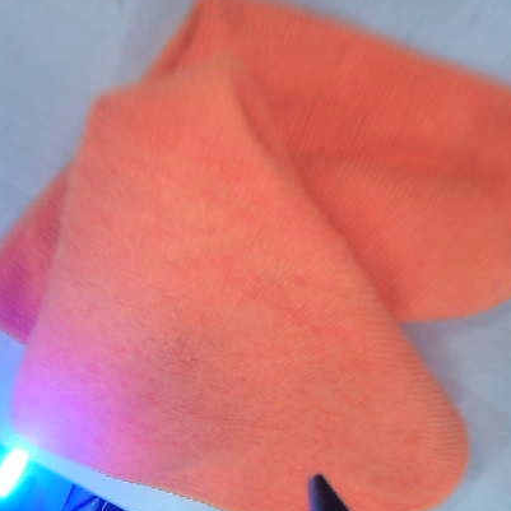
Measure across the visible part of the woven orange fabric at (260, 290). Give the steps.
Real size ≈ 19.2 cm
Edges: (159, 486), (389, 43)
Size in pixels = sqrt((389 - 159)^2 + (486 - 43)^2) = 499 px
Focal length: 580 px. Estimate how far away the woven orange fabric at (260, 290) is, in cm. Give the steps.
Depth = focal length * real size / size in pixels = 580 * 19.2 / 499 = 22.3 cm
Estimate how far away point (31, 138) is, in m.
0.215
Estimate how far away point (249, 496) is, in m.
0.244
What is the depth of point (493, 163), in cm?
20.0
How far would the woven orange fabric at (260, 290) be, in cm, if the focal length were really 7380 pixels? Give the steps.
Depth = focal length * real size / size in pixels = 7380 * 19.2 / 499 = 284.0 cm
